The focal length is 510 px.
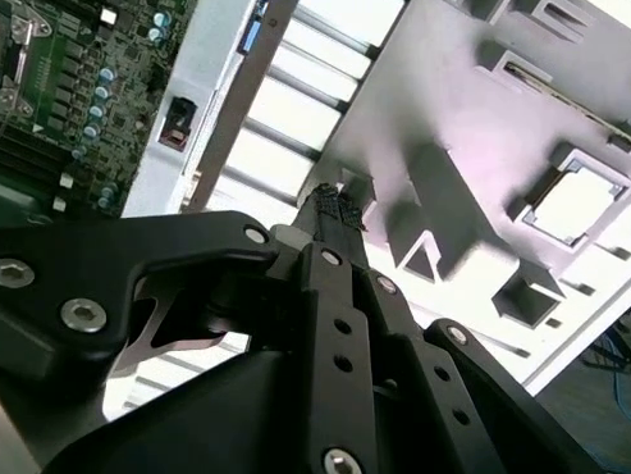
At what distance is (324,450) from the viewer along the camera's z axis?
64 mm

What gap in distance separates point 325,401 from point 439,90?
1.009 feet

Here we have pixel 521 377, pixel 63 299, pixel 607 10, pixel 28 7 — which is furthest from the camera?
pixel 521 377

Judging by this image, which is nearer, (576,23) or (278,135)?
(576,23)

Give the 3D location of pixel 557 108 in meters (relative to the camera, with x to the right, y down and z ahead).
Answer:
(0.161, -0.086, 0.349)

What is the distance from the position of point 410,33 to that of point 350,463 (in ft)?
1.016

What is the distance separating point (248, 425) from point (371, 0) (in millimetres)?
307

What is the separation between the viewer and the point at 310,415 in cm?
6.8

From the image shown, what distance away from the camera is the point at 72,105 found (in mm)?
328

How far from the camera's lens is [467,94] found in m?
0.345

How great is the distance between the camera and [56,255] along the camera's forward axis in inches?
3.12

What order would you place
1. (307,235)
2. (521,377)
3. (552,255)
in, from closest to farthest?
(307,235) → (552,255) → (521,377)

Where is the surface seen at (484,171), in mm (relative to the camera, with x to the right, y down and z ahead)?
(121, -47, 372)

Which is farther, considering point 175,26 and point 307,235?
point 175,26

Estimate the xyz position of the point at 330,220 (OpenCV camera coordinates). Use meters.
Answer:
(0.004, -0.005, 0.151)

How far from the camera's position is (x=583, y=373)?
1596mm

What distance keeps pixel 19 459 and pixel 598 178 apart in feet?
1.260

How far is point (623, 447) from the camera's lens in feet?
5.781

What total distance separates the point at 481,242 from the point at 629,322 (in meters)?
1.439

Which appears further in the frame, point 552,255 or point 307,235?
point 552,255

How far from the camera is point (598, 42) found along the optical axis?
32.9cm

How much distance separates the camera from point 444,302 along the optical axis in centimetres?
43.8

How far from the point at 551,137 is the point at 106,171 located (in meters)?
0.309
